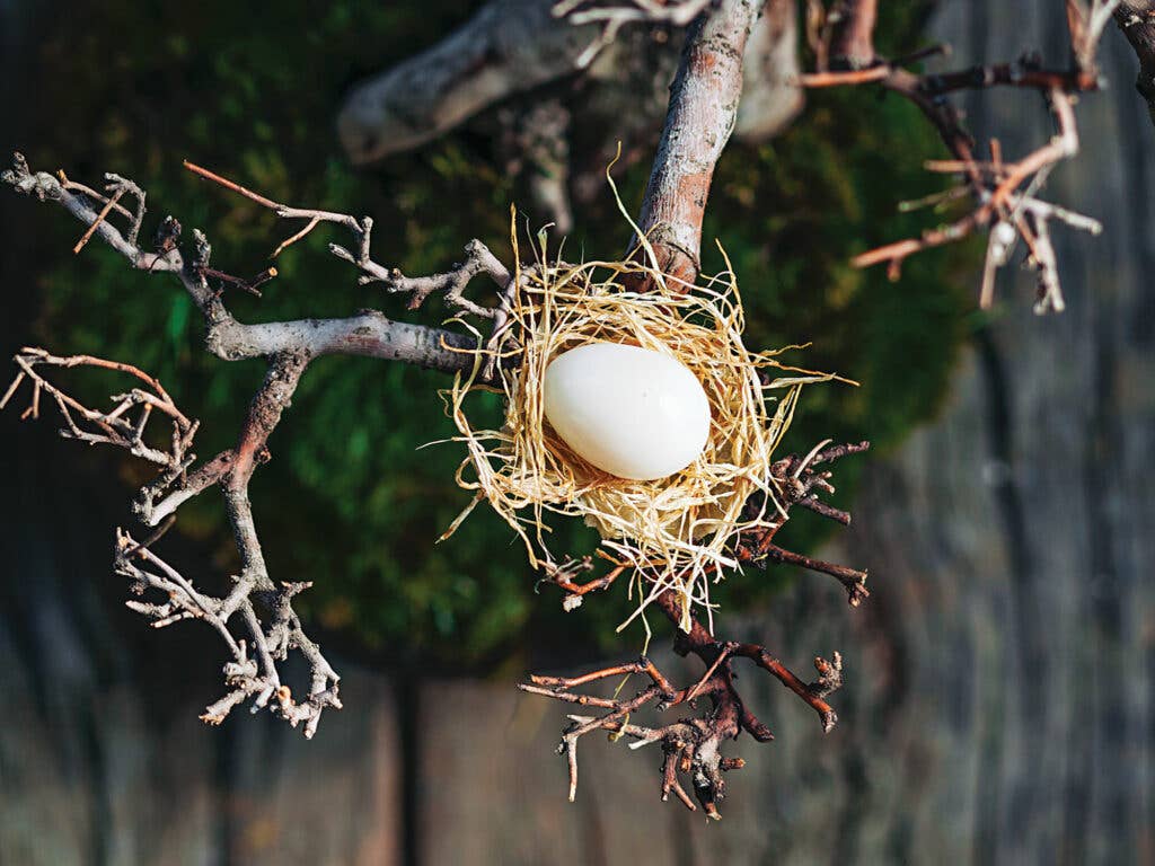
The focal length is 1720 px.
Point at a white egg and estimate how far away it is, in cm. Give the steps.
Position in the image: (627, 409)
Edge pixels: (545, 376), (705, 441)
Size in the image = √((705 − 545)² + (441 − 376)²) = 173 px
True size ≈ 4.1 cm
Distance = focal length × true size ÷ size in the image = 1720 × 4.1 ÷ 173 = 40.8 cm
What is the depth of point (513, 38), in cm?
51.8
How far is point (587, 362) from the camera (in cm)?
40.8
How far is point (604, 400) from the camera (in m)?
0.405
